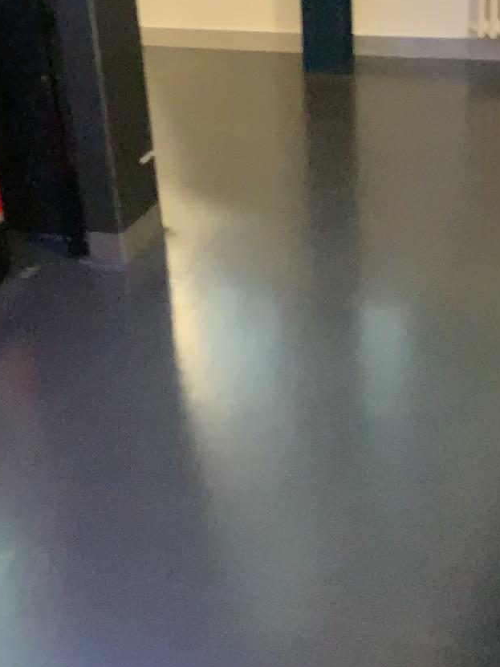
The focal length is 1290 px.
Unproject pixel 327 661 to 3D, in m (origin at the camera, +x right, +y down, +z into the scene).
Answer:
(0.12, 0.52, 2.01)

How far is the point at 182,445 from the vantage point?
2.60 meters

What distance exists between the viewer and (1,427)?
270 centimetres

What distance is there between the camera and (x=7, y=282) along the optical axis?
3.36 meters

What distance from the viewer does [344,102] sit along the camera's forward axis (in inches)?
176

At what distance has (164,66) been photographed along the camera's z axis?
4876 millimetres

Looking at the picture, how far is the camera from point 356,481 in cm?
245

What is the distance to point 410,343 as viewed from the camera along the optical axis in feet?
9.55

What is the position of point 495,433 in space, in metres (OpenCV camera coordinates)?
(0.49, 0.20, 2.56)

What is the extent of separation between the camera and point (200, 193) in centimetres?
377

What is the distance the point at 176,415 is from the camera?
8.87ft
